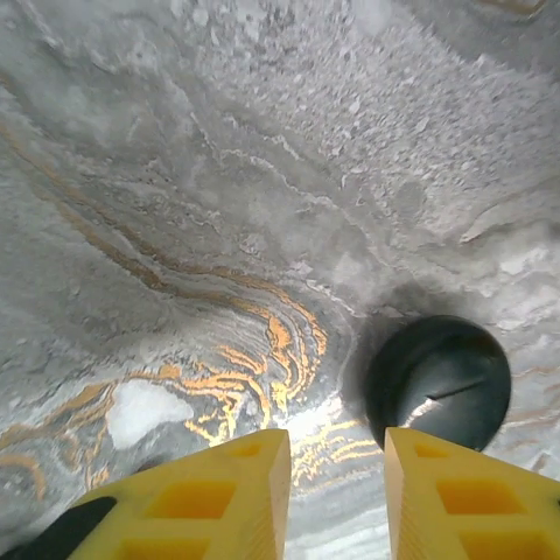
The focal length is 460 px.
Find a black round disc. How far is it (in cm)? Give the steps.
Position in the image: (439, 376)
Edge pixels: (367, 379), (510, 384)
Apparent size = √((510 − 367)² + (384 − 379)²) = 143 px
Real size ≈ 4.5 cm
Distance = focal length × real size / apparent size = 460 × 4.5 / 143 = 14.5 cm
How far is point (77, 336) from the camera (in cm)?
11.4
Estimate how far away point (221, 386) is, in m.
0.129
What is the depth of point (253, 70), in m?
0.119
